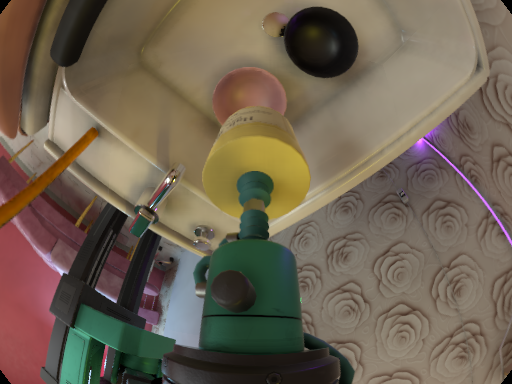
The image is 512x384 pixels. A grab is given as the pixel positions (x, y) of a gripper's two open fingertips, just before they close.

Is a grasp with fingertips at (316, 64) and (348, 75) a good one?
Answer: No

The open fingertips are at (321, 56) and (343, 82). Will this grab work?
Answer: Yes

